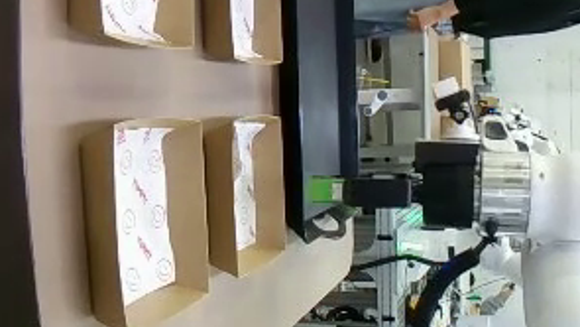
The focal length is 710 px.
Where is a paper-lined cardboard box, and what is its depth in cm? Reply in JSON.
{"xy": [225, 138], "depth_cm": 62.1}
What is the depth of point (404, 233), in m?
2.666
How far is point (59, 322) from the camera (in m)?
0.432
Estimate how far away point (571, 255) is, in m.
0.668
